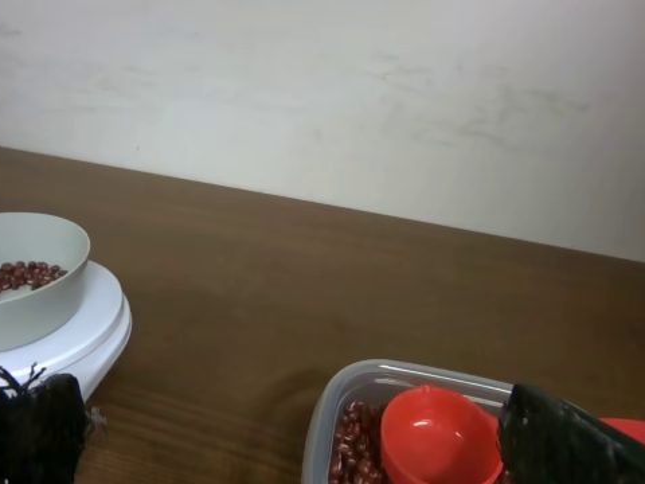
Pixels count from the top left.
Operator: What is the Euclidean distance between the surface at (343, 317) and the surface at (156, 88) (inches)? No need to be exact.
Robot: 17
Operator: What is the Euclidean distance between the surface at (432, 433) and the surface at (182, 408) (inches)? No need to be exact.
Robot: 7
Operator: What is the Euclidean distance between the surface at (113, 192) and the surface at (77, 312) (inches)? No need to be exact.
Robot: 12
